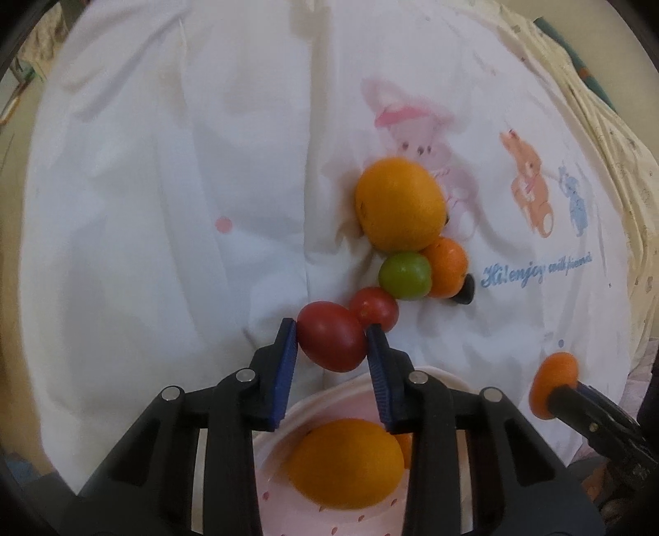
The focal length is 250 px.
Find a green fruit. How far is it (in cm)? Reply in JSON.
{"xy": [403, 276], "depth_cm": 13.8}
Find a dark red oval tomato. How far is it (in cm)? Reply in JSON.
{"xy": [330, 334], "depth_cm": 10.7}
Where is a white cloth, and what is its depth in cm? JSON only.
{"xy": [204, 140], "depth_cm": 12.9}
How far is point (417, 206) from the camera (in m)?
0.130
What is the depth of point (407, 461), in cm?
11.9
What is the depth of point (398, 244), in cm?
14.3
